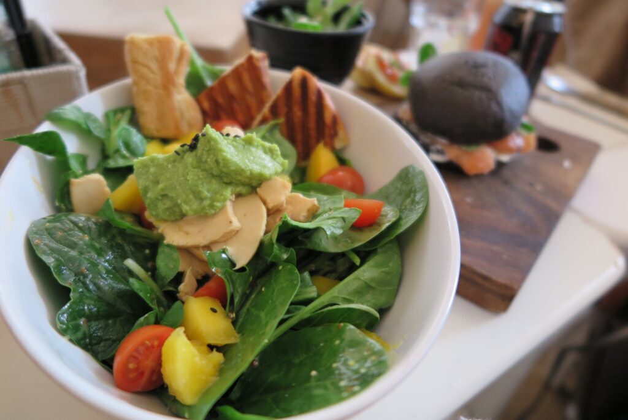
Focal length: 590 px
Which one is closer up, the cherry tomato located at column 140, row 359 or the black burger bun?
Answer: cherry tomato
camera distance: the spinach leaf located at column 310, row 371 less than the wooden cutting board located at column 508, row 209?
Answer: yes
What's the camera's distance to the yellow mango cube located at column 188, row 366, in cm? Digits only.
Answer: 24.8
How far does the spinach leaf located at column 310, row 371 sit from the yellow mango cube located at column 188, row 366, in cm? Digits only.
Answer: 5.1
Pick the farther one: point column 333, row 104 or point column 240, row 171.
Answer: point column 333, row 104
Would you say point column 114, row 142 lies more than 15 cm from where the camera is?
Answer: yes
How far is point column 94, row 42 from me, looking through this camera, in cm? Digits only.
Answer: 53.8
